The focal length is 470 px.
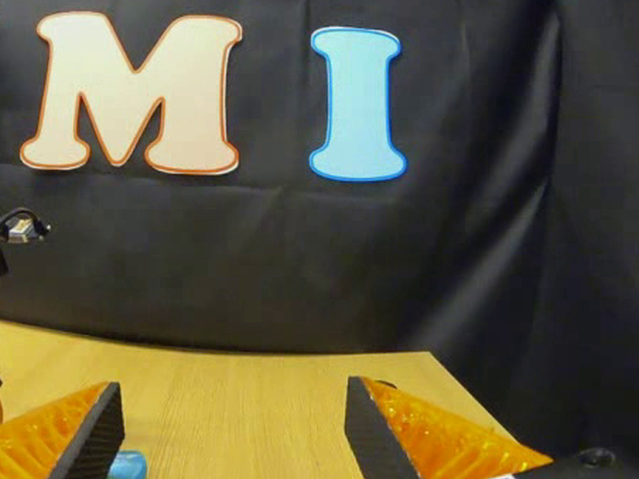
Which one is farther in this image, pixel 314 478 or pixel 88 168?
pixel 88 168

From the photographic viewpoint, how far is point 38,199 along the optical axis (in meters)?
0.614

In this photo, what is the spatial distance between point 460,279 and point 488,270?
0.058 meters

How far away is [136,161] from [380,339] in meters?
0.550

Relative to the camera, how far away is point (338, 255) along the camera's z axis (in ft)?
2.417

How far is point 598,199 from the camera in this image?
2.233 ft

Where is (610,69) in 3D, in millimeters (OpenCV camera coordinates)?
(536, -312, 628)

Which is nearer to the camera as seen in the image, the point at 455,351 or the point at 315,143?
the point at 315,143

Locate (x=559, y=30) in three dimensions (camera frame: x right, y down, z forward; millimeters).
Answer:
(512, -451, 732)

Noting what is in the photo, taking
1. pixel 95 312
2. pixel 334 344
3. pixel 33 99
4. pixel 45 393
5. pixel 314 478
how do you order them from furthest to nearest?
pixel 334 344 > pixel 95 312 > pixel 33 99 > pixel 45 393 > pixel 314 478

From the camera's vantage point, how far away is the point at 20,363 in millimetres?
547

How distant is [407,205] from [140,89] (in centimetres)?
48.4

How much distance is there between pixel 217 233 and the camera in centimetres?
69.1

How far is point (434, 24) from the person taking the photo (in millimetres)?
713

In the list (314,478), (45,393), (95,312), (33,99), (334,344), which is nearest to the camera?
(314,478)

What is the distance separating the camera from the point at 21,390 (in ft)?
1.596

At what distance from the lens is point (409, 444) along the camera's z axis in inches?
4.33

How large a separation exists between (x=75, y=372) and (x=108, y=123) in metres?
0.443

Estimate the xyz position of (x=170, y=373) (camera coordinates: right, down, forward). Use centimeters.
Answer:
(-21.9, 23.9, 63.6)

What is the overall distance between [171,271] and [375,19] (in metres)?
0.606

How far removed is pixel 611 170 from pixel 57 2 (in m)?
1.009

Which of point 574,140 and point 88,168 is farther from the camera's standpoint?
point 574,140

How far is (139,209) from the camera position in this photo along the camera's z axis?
2.154 feet
